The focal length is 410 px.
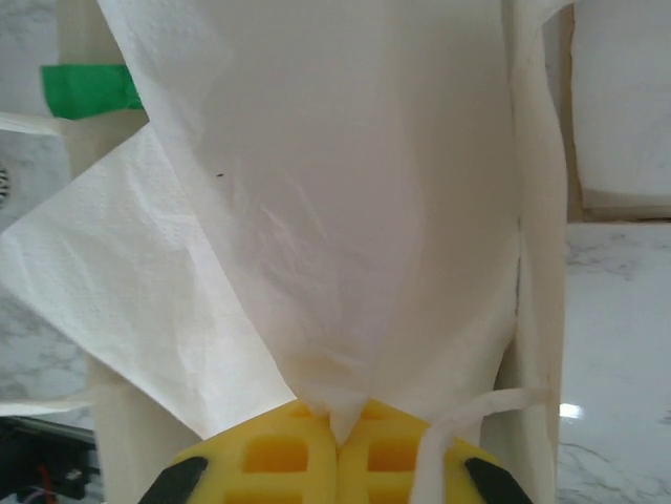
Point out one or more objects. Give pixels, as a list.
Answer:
- napkin (346, 210)

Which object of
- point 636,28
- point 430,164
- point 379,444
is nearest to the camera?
point 379,444

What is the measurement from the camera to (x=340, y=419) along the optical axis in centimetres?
7.6

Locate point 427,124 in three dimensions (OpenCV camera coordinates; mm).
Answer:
(31, -44, 139)

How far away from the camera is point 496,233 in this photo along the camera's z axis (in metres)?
0.140

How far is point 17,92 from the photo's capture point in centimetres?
48.6

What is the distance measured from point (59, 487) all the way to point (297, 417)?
60.5cm

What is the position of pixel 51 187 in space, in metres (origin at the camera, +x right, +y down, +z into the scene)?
(-0.333, -0.080, 0.480)

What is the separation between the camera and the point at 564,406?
0.318 meters

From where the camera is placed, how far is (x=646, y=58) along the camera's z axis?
0.859ft

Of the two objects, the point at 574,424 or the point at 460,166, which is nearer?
the point at 460,166

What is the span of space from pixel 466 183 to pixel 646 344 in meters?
0.256

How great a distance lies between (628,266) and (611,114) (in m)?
0.108

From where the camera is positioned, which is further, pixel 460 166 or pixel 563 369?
pixel 563 369

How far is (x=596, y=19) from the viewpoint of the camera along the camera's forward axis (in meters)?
0.269

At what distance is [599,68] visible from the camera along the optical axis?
270mm

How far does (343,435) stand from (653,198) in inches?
11.57

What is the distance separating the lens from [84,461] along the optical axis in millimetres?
492
